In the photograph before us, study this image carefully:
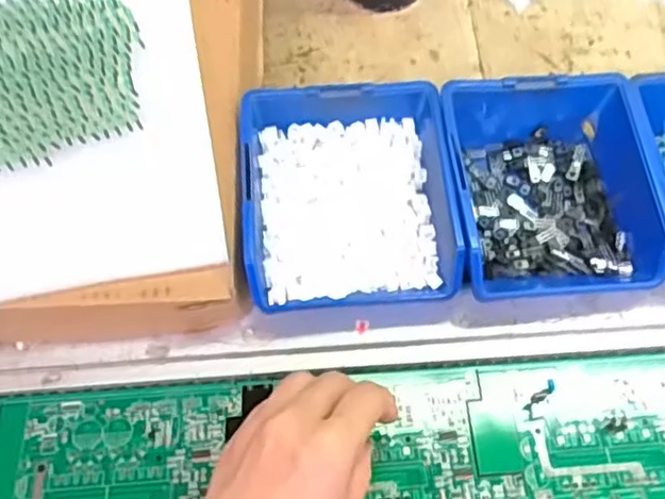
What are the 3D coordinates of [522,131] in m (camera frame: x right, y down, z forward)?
(0.129, -0.080, 0.447)

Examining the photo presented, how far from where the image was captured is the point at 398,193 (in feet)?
1.347

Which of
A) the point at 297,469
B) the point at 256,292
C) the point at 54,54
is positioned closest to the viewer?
the point at 297,469

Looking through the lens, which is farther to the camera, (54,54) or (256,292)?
(54,54)

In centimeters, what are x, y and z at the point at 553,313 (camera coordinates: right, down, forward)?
(13.1, 3.8, 38.7)

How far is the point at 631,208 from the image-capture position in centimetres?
39.2

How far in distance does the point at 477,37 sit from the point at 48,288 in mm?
342

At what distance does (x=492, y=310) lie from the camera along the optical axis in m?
0.386

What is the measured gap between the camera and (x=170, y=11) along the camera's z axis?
419mm

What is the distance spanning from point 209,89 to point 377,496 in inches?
9.90

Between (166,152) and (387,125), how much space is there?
13.7cm

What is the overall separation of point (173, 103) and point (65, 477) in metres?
0.214

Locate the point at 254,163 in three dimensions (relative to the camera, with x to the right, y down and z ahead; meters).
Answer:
(-0.045, -0.050, 0.390)

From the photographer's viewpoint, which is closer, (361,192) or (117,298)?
(117,298)

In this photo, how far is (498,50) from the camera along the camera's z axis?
490mm

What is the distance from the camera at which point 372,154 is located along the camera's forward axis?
0.420 m

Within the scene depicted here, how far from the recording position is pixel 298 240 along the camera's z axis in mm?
388

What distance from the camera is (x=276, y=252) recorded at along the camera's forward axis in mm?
379

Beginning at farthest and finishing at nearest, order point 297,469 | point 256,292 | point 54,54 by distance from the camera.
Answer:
point 54,54
point 256,292
point 297,469

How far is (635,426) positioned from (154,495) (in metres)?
0.263

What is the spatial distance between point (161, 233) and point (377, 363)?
0.464ft

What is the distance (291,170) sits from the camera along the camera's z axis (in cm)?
40.8
